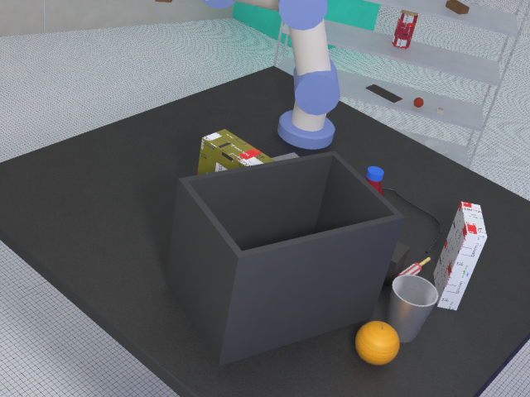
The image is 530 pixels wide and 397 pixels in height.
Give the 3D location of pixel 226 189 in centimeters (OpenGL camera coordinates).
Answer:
(-6.2, 1.4, -122.6)

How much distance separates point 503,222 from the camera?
1.626 meters

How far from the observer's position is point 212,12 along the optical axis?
12.827 feet

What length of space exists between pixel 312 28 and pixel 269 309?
0.702 metres

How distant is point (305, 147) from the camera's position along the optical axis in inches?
68.35

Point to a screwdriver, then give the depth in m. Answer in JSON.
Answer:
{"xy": [414, 268], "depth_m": 1.414}

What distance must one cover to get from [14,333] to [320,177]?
3.566 ft

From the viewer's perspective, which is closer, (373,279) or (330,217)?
(373,279)

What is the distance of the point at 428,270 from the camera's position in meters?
1.450

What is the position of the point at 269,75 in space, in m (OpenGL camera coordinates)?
(0.012, 0.329, -2.026)

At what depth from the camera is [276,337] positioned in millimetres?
1201

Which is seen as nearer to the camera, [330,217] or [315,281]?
[315,281]

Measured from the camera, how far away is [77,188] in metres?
1.481

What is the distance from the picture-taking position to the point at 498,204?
5.519ft

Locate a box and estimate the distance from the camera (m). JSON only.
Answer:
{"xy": [460, 255], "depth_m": 1.295}

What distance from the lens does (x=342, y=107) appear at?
194.5 cm

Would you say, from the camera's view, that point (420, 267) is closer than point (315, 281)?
No

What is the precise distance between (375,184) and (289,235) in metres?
0.181

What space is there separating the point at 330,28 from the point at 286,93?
3.723 feet
